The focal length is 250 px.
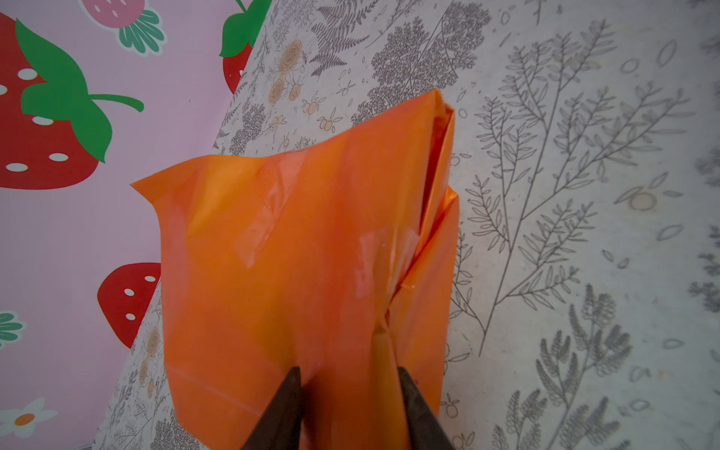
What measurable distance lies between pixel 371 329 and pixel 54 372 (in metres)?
0.50

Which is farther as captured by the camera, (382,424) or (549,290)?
(549,290)

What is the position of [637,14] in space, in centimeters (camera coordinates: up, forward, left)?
(9.5, 11.7, -13.2)

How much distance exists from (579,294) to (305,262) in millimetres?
119

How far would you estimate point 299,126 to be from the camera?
0.26 m

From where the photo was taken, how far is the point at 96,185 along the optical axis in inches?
12.38

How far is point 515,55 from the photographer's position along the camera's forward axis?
0.14 meters

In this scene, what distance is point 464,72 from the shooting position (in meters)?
0.16

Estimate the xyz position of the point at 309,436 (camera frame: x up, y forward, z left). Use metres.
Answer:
(-0.063, 0.083, 0.014)

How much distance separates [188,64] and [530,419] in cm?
48.4

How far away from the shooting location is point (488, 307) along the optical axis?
12.8 centimetres

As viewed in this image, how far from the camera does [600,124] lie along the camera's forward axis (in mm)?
117

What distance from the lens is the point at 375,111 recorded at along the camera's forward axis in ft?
0.65

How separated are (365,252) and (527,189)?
0.330 feet

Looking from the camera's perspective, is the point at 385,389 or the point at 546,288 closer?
the point at 385,389

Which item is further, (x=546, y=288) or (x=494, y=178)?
(x=494, y=178)

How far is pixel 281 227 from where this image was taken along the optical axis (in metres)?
0.12
